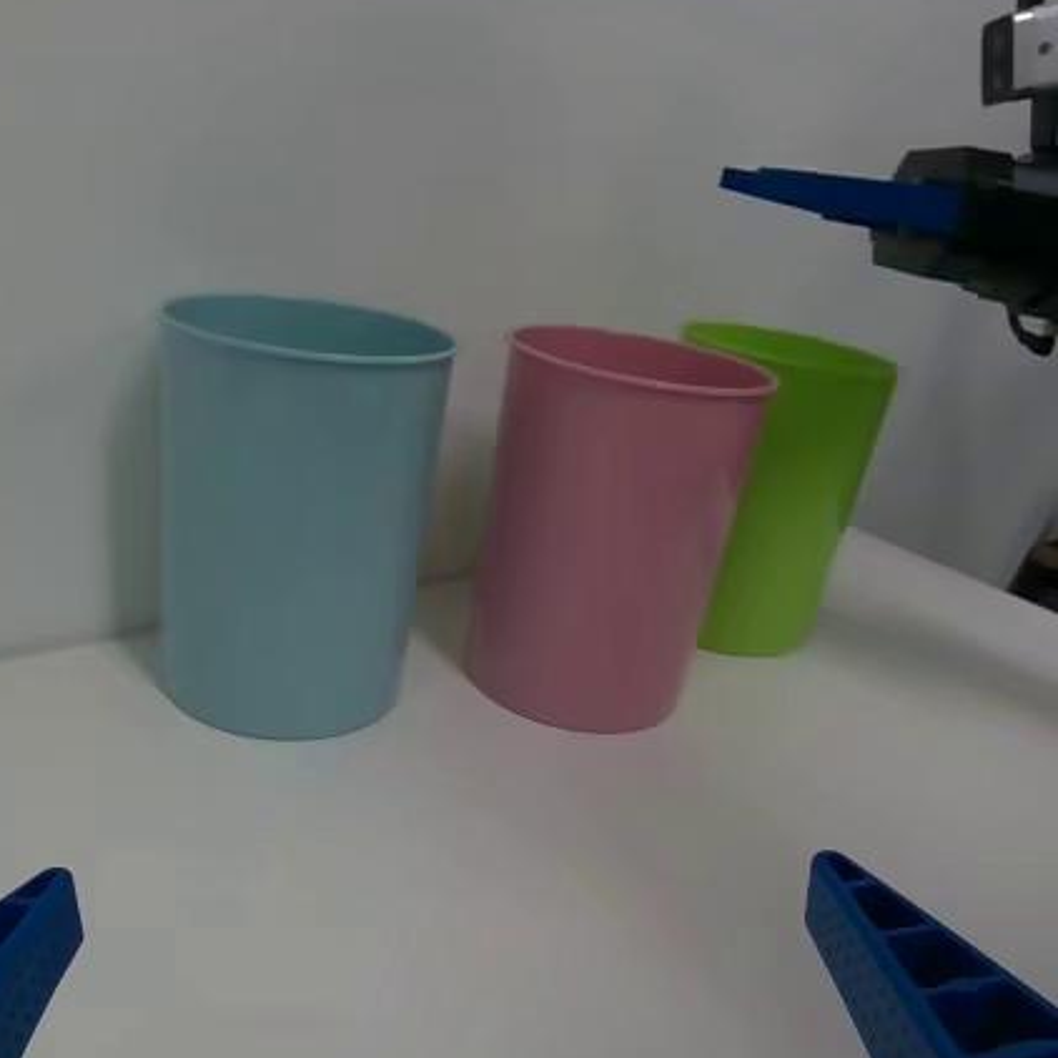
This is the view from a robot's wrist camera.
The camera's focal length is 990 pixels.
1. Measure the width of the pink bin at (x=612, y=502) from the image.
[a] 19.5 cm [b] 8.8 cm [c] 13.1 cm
c
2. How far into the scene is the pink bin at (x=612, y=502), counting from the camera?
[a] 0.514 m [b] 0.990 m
a
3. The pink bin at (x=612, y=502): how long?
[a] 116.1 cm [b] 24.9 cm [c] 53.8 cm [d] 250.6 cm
b
